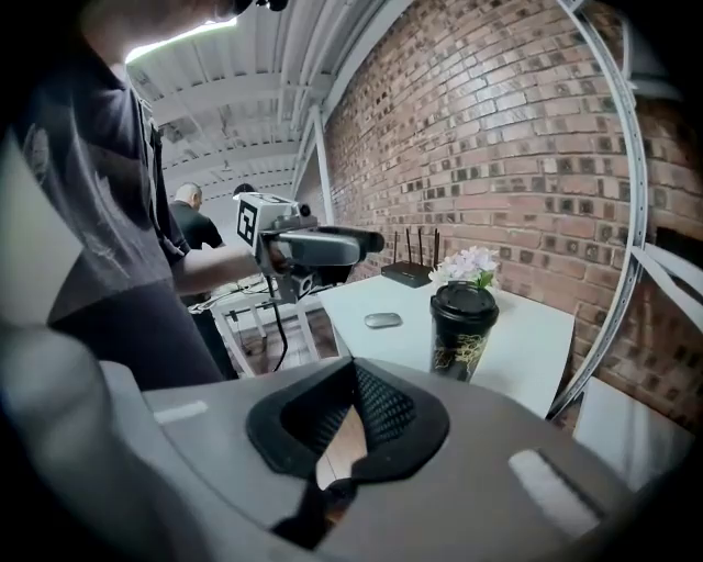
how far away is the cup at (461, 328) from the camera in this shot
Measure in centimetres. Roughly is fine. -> 16
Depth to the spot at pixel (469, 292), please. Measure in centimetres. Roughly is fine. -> 19
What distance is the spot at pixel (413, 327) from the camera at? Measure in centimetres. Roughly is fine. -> 44
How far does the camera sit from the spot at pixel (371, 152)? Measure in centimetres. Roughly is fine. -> 110
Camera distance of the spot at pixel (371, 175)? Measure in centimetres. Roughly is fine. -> 119
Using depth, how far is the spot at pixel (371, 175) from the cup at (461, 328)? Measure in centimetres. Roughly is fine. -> 134
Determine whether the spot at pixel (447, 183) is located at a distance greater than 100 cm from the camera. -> No
